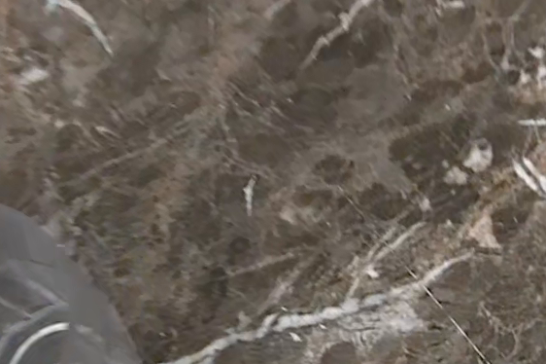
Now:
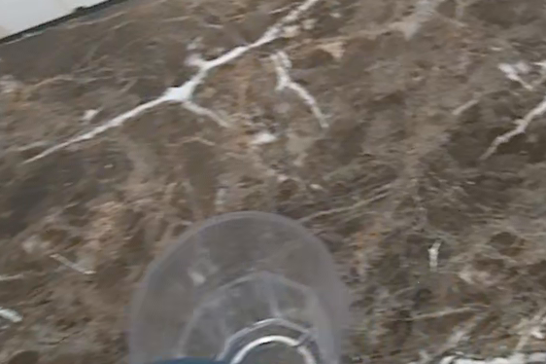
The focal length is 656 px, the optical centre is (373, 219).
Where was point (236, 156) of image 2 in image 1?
[0, 103]
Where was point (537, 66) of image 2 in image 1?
out of view
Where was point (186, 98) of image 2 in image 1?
out of view
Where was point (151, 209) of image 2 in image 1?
out of view
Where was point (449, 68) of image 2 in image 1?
out of view
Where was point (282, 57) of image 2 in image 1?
out of view
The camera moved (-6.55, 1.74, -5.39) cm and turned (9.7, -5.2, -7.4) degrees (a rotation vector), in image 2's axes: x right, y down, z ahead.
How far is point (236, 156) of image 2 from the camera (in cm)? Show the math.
Match in image 1: (0, 103)
Lens distortion: small, but non-square pixels can throw off triangulation
Estimated depth ≈ 39.9 cm
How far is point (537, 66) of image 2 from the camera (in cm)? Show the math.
Match in image 1: out of view, so can't triangulate
Estimated depth ≈ 42.7 cm
